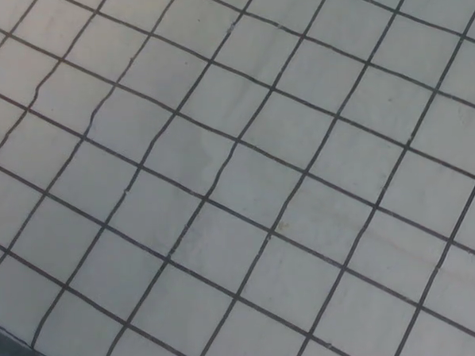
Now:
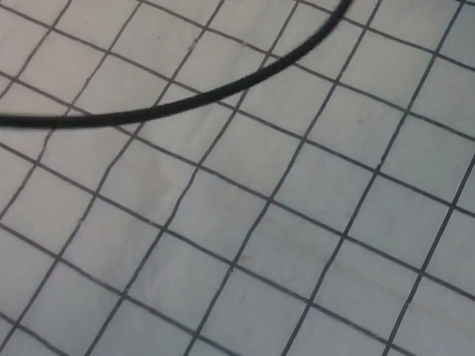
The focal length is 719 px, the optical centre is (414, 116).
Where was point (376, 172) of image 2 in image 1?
[406, 147]
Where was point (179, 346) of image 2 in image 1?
[220, 307]
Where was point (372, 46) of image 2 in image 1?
[402, 29]
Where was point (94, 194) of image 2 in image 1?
[139, 166]
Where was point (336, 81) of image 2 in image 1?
[367, 62]
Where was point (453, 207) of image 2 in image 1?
out of view
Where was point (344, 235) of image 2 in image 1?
[376, 206]
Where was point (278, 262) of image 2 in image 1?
[313, 231]
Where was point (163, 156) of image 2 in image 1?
[203, 131]
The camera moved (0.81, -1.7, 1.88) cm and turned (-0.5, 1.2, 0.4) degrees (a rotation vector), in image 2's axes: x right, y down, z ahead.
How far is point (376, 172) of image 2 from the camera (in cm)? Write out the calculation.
Same point in image 1: (406, 147)
Lens distortion: small
Corrected for the turn = (406, 147) rotated by (0.5, -1.2, -0.4) degrees = (391, 141)
Parallax in y = 141 - 172 = -31 px
Pixels from centre = 141 - 116 = 25 px
Depth = (focal length * move down - pixels from centre * move ahead) / parallax = (719 * (-1.7) - 25 * 1.88) / (-31) = (-1222.3 - 47) / (-31) = -1269.3 / (-31) = 40.9 cm
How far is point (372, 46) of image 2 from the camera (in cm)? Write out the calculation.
Same point in image 1: (402, 29)
Lens distortion: small
Corrected for the turn = (402, 29) rotated by (0.5, -1.2, -0.4) degrees = (386, 23)
Parallax in y = 23 - 46 = -23 px
Pixels from centre = 23 - 116 = -93 px
Depth = (focal length * move down - pixels from centre * move ahead) / parallax = (719 * (-1.7) - (-93) * 1.88) / (-23) = (-1222.3 - (-174.84)) / (-23) = -1047.46 / (-23) = 45.5 cm
